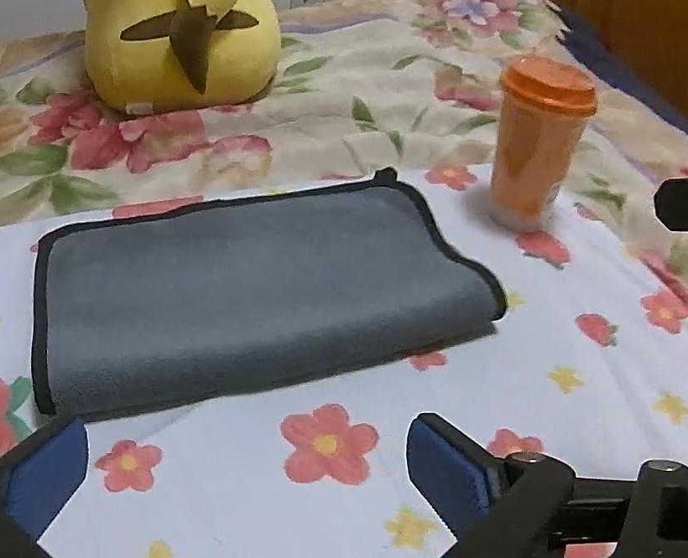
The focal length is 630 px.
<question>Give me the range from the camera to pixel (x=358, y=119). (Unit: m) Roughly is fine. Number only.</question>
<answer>0.71</answer>
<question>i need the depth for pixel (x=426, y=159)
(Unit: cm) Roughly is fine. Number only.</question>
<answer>64</answer>
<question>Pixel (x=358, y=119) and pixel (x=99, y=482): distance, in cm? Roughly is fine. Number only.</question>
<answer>52</answer>
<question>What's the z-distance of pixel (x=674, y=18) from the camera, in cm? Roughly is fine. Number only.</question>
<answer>134</answer>
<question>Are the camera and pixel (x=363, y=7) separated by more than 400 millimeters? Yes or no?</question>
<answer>yes</answer>
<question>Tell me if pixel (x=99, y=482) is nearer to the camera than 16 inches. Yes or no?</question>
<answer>yes</answer>
